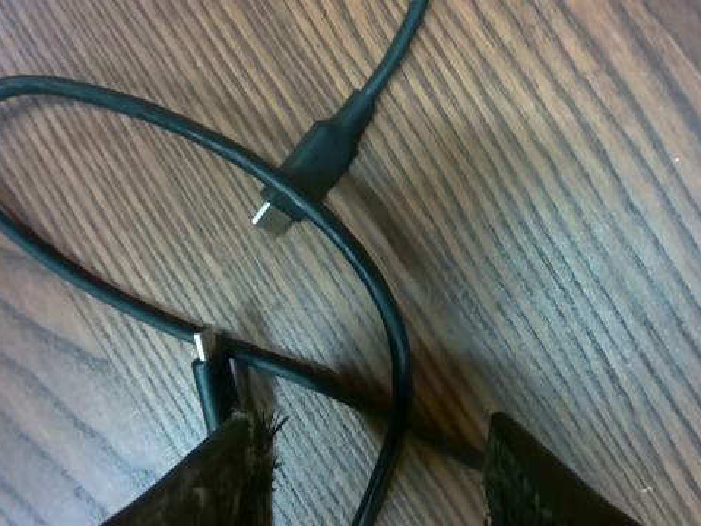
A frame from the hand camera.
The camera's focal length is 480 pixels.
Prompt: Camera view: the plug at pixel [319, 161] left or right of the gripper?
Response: The plug at pixel [319, 161]? left.

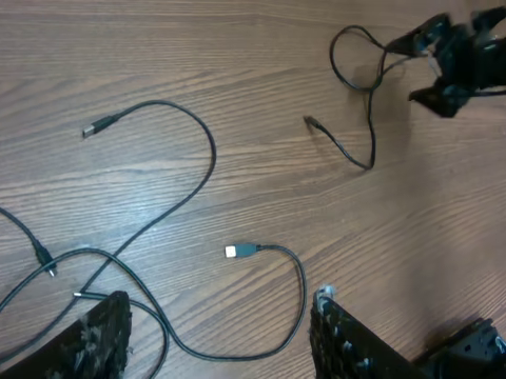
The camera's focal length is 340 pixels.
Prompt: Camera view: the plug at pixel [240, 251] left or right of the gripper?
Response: The plug at pixel [240, 251]? right.

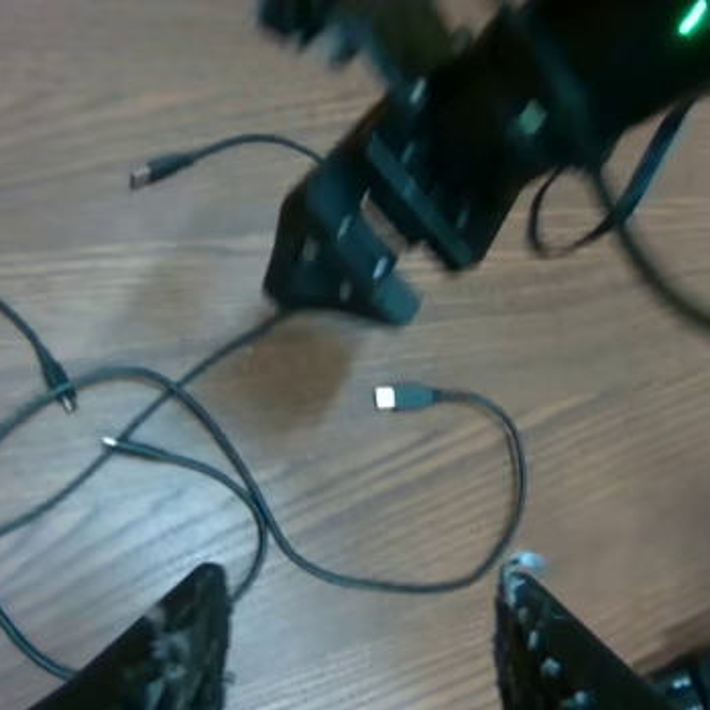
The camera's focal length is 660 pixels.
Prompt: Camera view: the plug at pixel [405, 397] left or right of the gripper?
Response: The plug at pixel [405, 397]? right.

